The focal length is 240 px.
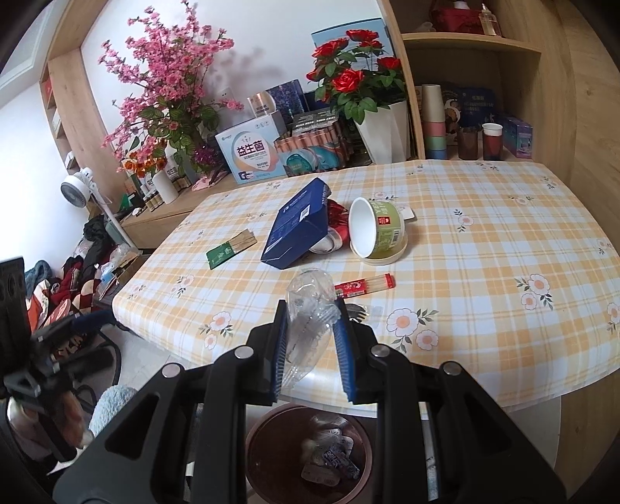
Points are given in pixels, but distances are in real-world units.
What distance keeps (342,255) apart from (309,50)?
891 mm

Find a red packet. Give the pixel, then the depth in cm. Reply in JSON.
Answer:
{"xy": [364, 285], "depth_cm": 31.6}

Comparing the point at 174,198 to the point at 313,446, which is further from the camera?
the point at 174,198

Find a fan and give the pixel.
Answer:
[77, 194]

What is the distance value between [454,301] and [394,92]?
553mm

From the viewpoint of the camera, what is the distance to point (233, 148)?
0.844 m

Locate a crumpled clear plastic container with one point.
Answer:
(310, 295)

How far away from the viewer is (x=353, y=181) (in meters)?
0.586

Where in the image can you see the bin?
[251,458]

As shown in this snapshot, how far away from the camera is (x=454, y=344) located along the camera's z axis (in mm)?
217

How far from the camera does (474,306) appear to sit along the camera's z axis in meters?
0.241

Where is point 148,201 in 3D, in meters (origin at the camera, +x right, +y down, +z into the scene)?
(-1.015, -0.296, 1.232)

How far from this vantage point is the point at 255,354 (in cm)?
7.8

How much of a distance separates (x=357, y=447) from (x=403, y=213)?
61.7 cm

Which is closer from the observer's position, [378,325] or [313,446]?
[378,325]

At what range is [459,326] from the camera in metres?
0.231

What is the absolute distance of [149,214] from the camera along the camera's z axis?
1.238m

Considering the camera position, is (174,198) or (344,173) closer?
(344,173)

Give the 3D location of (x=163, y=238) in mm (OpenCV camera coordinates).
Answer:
(-902, -61, 1269)

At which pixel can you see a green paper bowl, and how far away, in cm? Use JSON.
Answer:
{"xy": [378, 231], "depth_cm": 30.6}

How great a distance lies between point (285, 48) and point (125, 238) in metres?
1.699

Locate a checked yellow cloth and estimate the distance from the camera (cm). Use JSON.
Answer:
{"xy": [484, 248], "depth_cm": 29.8}

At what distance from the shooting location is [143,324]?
0.410 metres
